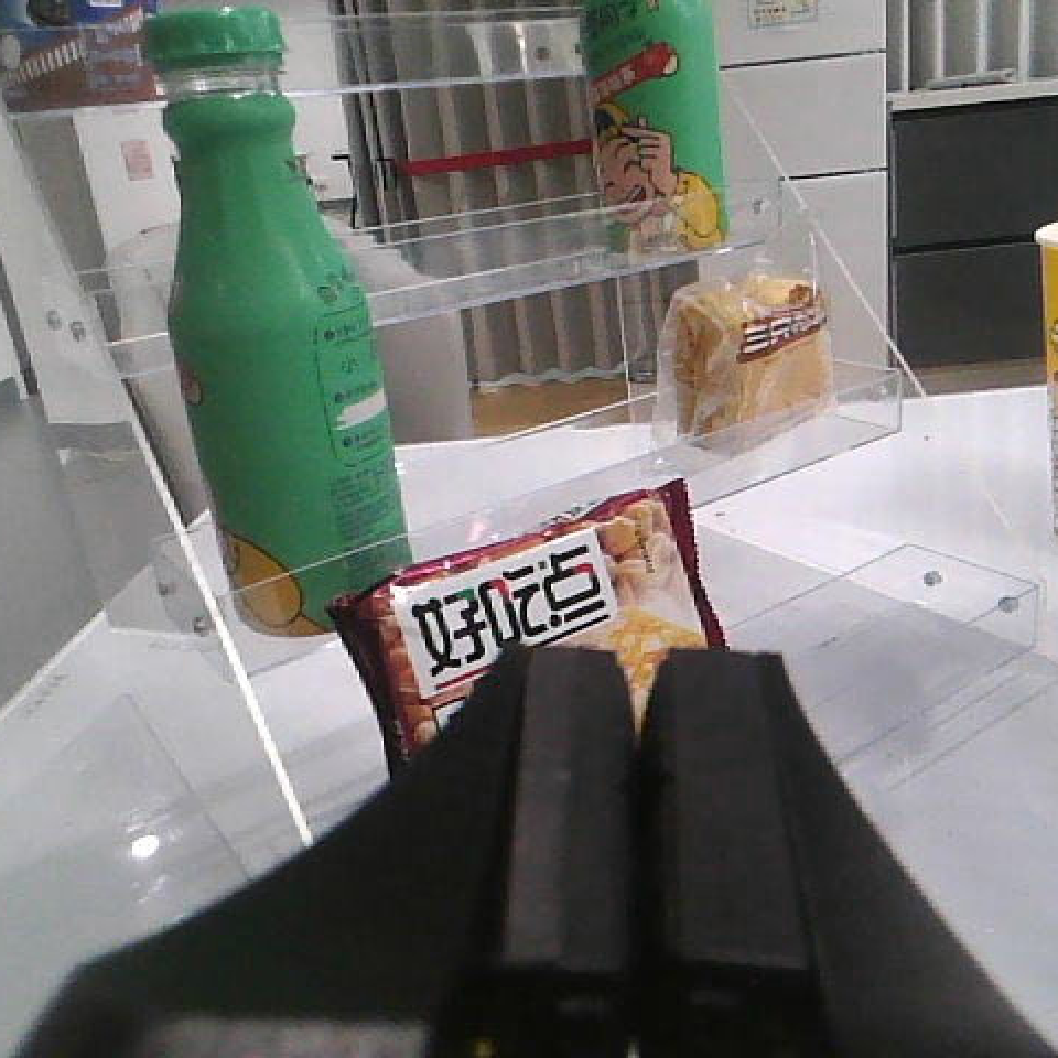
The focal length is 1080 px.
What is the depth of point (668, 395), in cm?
53.1
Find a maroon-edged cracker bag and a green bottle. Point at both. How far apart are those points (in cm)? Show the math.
Maroon-edged cracker bag: pixel (543, 620), depth ≈ 37.5 cm
Green bottle: pixel (278, 375), depth ≈ 35.3 cm
Offset across the image ≈ 11.8 cm
Depth offset = 37.5 - 35.3 = 2.2 cm
Straight-line distance = sqrt(offset across the image^2 + depth offset^2) = sqrt(11.8^2 + 2.2^2) = 12.0 cm
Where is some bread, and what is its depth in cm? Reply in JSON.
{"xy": [750, 355], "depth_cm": 48.7}
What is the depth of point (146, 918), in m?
0.40
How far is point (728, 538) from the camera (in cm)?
69.0
